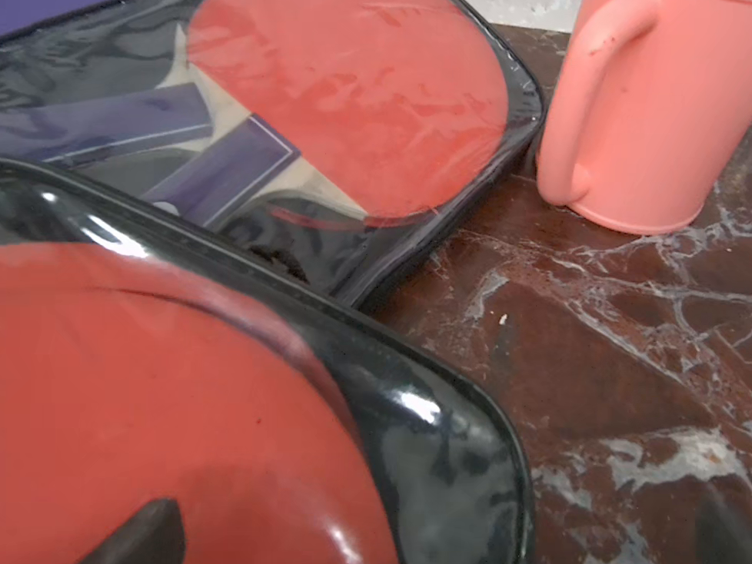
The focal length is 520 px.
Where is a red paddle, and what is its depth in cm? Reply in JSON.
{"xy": [359, 101], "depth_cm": 25.0}
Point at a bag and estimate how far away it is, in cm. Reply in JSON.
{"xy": [72, 457], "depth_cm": 10.1}
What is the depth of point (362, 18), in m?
0.276
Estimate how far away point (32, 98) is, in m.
0.194
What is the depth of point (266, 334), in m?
0.128
